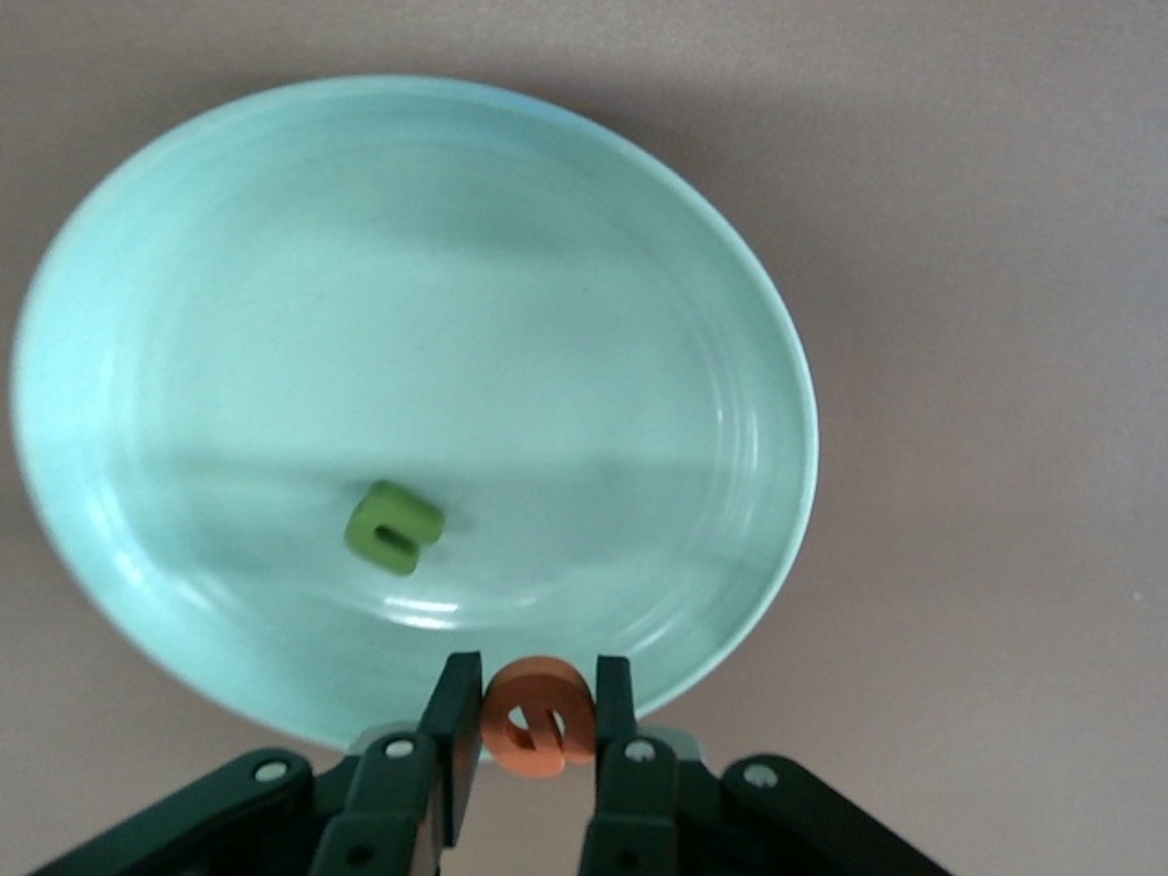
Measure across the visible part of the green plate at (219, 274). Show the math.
Physical size ≈ 18.8 cm
Edge pixels: (16, 447), (808, 364)
Apparent size = √((808 - 16)² + (447 - 364)²) = 796 px
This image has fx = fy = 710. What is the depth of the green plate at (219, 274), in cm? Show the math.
Distance = focal length × physical size / apparent size = 710 × 18.8 / 796 = 16.8 cm
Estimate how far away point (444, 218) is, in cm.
16.9
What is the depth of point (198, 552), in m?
0.206
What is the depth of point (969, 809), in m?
0.293
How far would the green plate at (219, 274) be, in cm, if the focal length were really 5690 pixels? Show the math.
Distance = focal length × physical size / apparent size = 5690 × 18.8 / 796 = 134.4 cm
